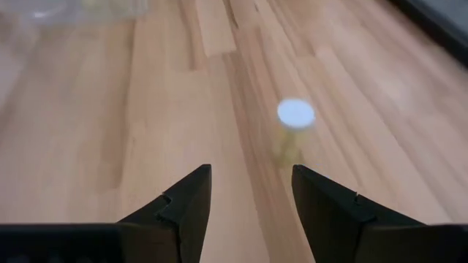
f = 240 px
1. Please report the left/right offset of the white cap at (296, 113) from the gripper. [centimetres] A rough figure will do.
right by 3 cm
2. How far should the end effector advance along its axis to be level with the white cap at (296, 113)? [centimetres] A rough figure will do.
about 6 cm
